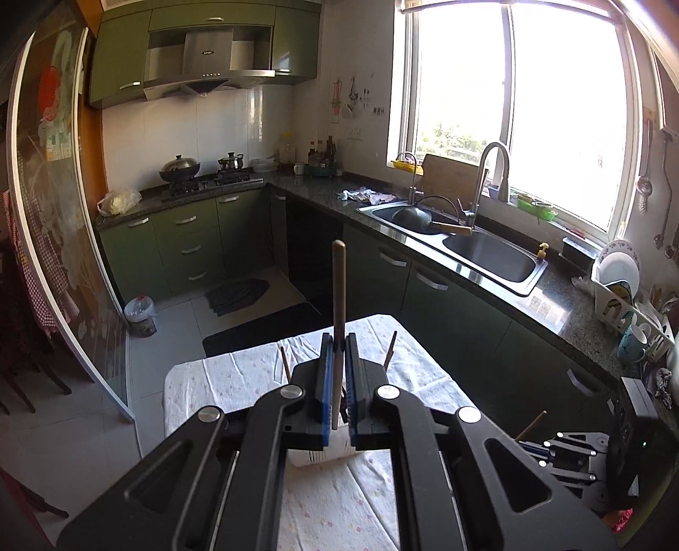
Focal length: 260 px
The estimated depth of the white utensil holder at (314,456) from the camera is 32 centimetres.
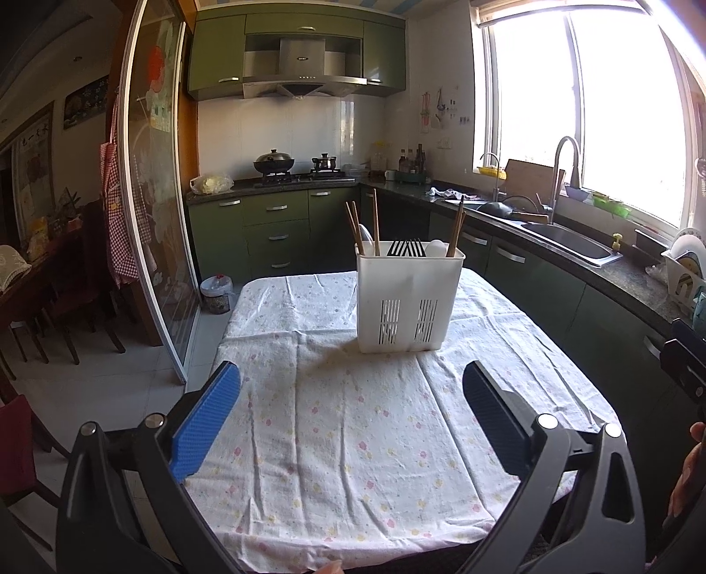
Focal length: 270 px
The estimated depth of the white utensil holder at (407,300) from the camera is 36 centimetres.
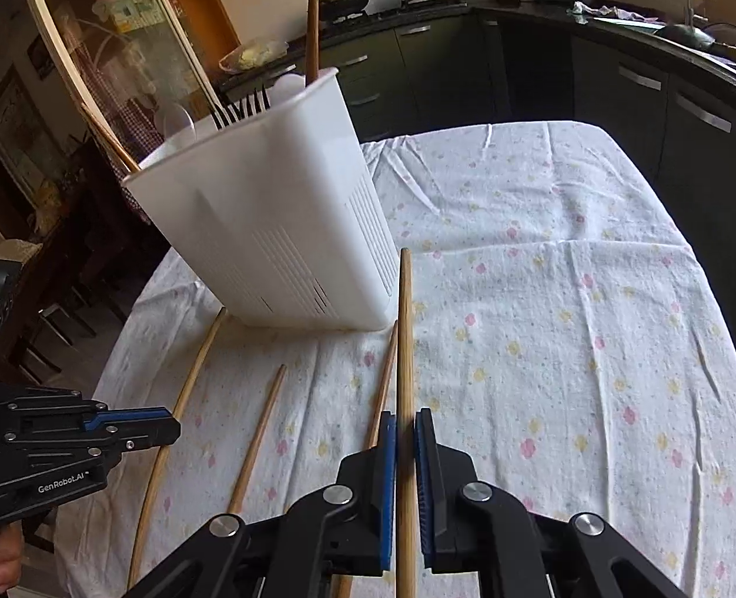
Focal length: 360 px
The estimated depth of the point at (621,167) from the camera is 28 centimetres.
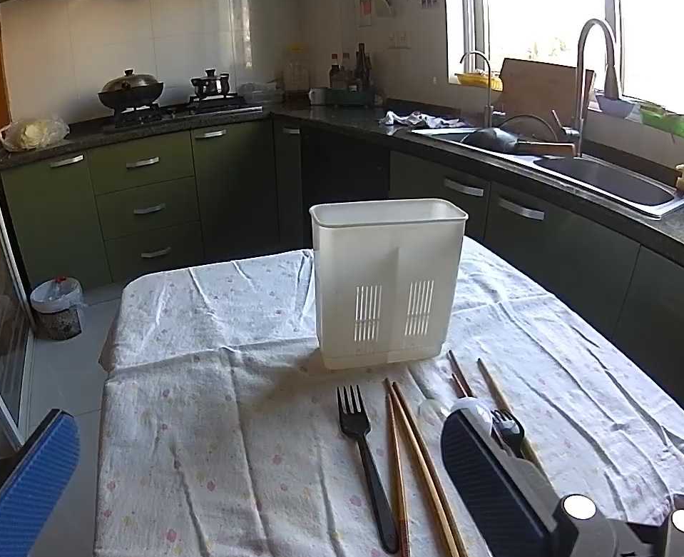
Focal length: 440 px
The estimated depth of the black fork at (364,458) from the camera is 34 centimetres.
